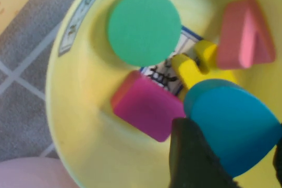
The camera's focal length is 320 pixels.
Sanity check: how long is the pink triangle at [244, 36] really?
around 3.2 cm
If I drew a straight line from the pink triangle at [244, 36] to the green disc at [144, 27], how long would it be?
around 4.4 cm
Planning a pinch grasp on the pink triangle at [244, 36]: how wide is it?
around 2.2 cm
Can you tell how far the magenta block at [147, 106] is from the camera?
around 15.1 cm
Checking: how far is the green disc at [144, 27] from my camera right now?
around 13.9 cm
